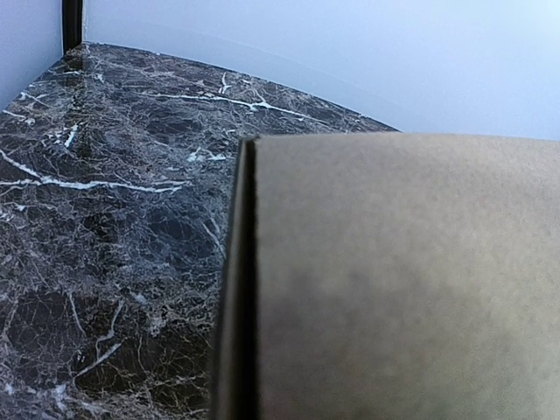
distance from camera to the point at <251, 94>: 17.3 inches
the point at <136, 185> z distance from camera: 10.8 inches
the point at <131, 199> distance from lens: 10.4 inches
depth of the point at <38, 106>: 11.4 inches
